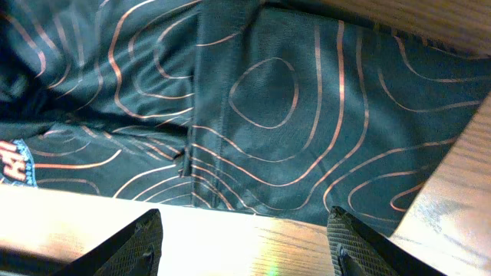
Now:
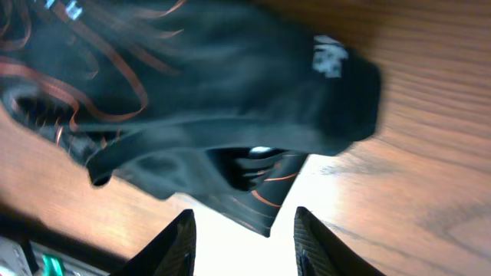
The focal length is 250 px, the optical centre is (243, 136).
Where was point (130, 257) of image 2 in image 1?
[36, 253]
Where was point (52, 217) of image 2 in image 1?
out of view
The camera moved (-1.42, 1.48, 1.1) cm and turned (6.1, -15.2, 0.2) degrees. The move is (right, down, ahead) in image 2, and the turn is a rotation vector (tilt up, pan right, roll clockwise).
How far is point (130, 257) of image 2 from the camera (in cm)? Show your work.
Match in image 1: (36, 253)
Lens distortion: small
Corrected for the turn = (36, 253) rotated by (-6.1, 15.2, -0.2) degrees = (123, 266)
Parallax in y = 266 − 257 = 9 px, too small to triangulate
Depth ≈ 28.7 cm
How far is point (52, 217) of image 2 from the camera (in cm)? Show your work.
Match in image 1: out of view, so can't triangulate
Depth ≈ 29.8 cm
